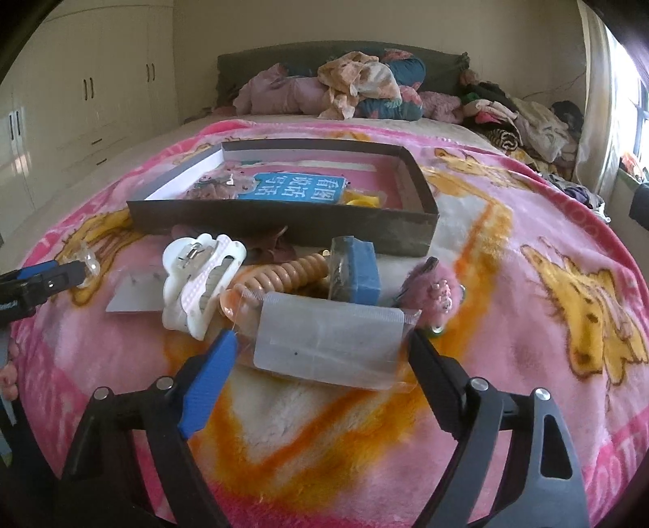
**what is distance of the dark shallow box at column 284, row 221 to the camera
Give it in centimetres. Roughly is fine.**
Approximately 18 centimetres.

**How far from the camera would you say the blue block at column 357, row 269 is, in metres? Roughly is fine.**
0.12 metres from the camera.

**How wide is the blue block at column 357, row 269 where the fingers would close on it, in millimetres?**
My estimate is 26 millimetres.

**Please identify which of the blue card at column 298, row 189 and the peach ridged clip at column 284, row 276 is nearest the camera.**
The peach ridged clip.

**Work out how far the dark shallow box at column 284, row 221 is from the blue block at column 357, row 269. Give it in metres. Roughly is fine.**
I'd say 0.08 metres.

